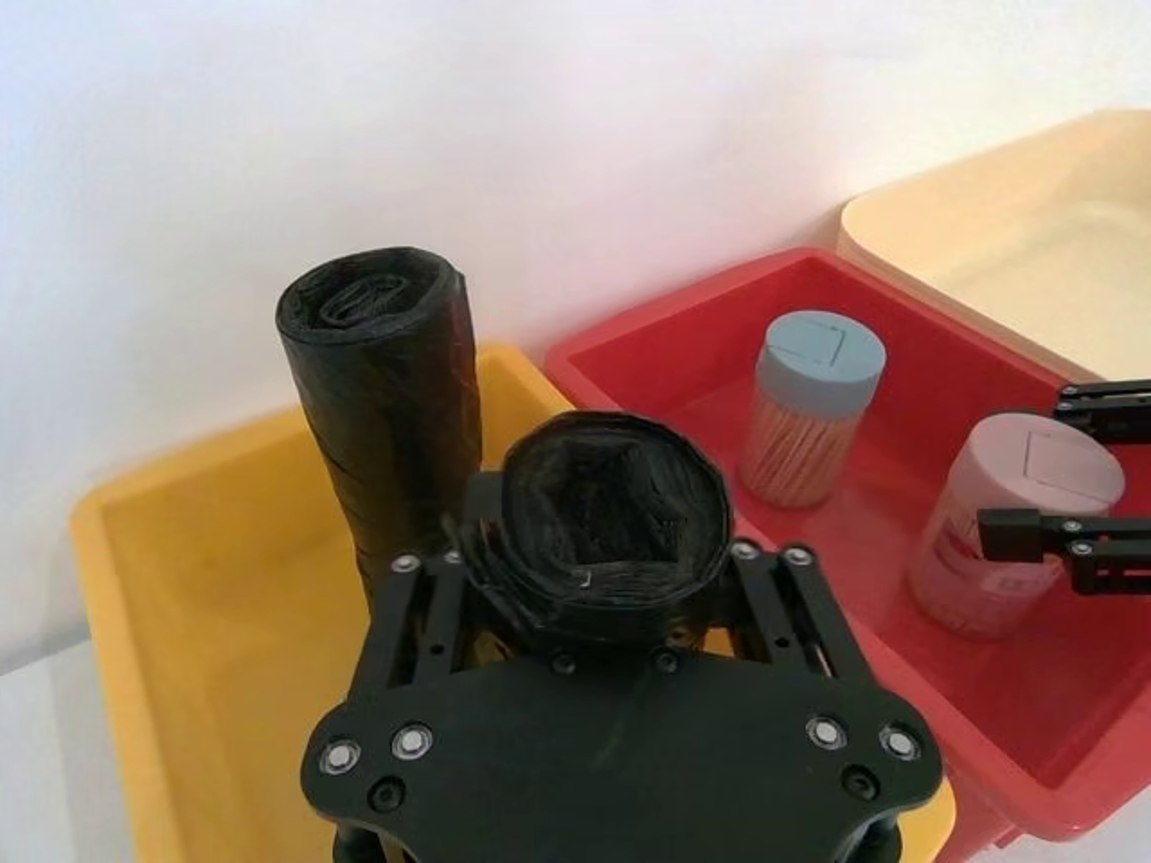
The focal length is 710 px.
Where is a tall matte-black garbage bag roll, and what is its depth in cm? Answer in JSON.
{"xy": [373, 324], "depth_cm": 17.4}
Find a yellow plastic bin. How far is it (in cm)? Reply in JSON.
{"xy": [222, 585], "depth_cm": 28.4}
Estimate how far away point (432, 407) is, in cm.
18.9
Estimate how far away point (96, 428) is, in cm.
23.9
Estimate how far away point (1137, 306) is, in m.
0.482
